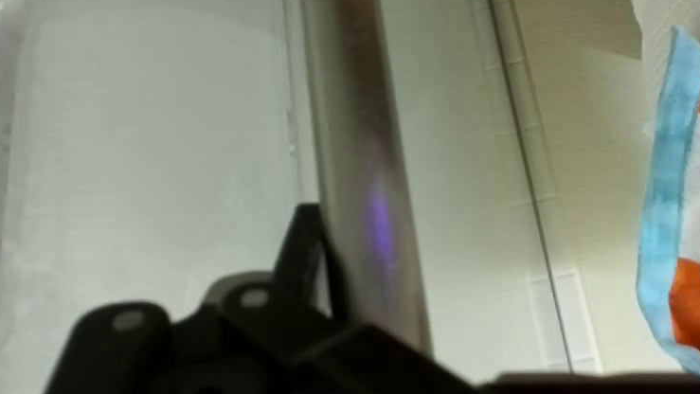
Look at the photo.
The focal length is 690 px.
Prompt: Does point [315, 250] or point [658, 116] sit farther from the camera?
Response: point [658, 116]

Prompt: Depth reading at point [472, 78]? In centimeters, please.
Response: 97.3

Prompt: Does point [683, 106] appear deeper in the image than point [558, 248]? Yes or no?
Response: no

Prompt: depth of point [602, 86]
In centimeters, please.
Response: 92.5

Prompt: Need depth of point [369, 119] from the camera. In centimeters, please.
Response: 14.5

Prompt: How far is point [472, 78] located from point [558, 248]? In centimeters, please.
Response: 26.8

Prompt: How far off is point [602, 86] from point [369, 119]? In centimeters, please.
Response: 86.1

